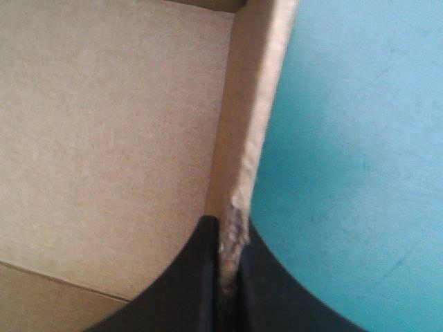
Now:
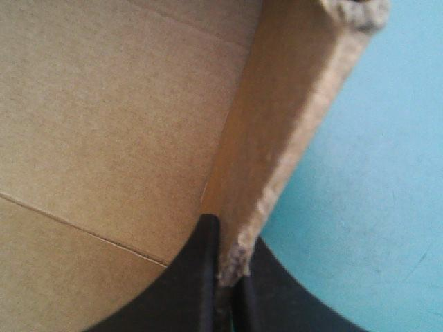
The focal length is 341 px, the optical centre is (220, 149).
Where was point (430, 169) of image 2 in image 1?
[412, 104]
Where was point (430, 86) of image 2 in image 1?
out of view
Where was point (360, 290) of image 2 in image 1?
hidden
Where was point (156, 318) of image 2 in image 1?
on the gripper
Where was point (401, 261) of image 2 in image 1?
[340, 250]
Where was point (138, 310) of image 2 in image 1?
on the gripper
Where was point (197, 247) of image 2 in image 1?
on the gripper
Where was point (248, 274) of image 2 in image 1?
on the gripper
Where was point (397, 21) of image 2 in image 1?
out of view
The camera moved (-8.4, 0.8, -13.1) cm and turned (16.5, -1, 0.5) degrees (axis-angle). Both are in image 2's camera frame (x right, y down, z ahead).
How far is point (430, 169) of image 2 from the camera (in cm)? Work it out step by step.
Same point in image 1: (412, 104)
Lens distortion: small
Corrected for the turn = (412, 104) rotated by (-16.5, 1, -0.5) degrees = (421, 201)
Shift in y = 201 - 169 = 32 px
Pixels from centre = 201 - 149 = 52 px
Depth = (focal length * move down - pixels from centre * move ahead) / shift = (341 * 0.8 - 52 * (-13.1)) / 32 = (272.8 - (-681.2)) / 32 = 954 / 32 = 29.8 cm
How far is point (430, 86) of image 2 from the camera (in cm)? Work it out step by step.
Same point in image 1: out of view, so can't triangulate
Estimated depth ≈ 30.3 cm
